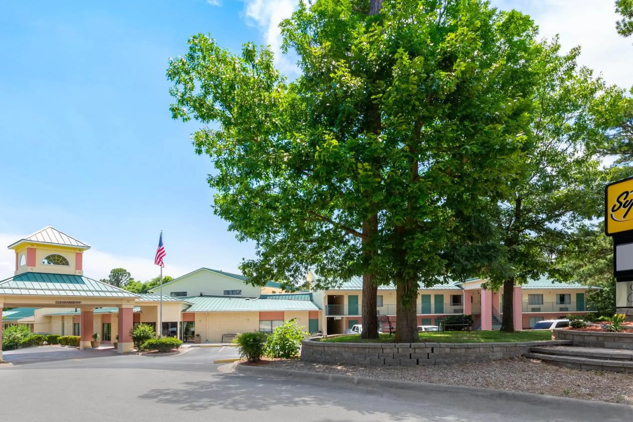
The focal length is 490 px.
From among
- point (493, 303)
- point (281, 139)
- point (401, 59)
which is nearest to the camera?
point (401, 59)

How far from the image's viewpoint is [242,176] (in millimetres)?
15002

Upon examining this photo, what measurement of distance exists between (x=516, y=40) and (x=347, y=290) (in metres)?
28.0

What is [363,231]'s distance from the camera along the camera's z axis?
15.8m

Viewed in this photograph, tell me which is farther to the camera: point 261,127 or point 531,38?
point 531,38

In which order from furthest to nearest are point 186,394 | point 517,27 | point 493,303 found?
point 493,303 > point 517,27 > point 186,394

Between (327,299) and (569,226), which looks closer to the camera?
(569,226)

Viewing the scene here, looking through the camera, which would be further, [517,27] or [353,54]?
[517,27]

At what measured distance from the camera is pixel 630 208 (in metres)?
16.1

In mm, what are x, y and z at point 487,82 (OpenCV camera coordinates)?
(4914, -3686, 13906)

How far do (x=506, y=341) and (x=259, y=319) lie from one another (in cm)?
3160

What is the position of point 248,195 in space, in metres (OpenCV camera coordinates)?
(-2.07, -0.47, 14.87)

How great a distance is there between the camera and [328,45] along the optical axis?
13.9 meters

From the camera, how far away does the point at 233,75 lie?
15.9m

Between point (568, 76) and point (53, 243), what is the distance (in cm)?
2869

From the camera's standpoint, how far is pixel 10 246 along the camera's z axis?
29362 millimetres

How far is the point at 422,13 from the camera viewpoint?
1474 centimetres

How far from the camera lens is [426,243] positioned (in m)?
12.1

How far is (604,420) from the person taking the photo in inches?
296

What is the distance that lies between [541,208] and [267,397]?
1466 centimetres

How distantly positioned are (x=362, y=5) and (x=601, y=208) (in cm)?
1260

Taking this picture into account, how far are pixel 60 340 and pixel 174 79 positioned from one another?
36.0m

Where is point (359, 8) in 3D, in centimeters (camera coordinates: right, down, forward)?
(156, -731, 1769)
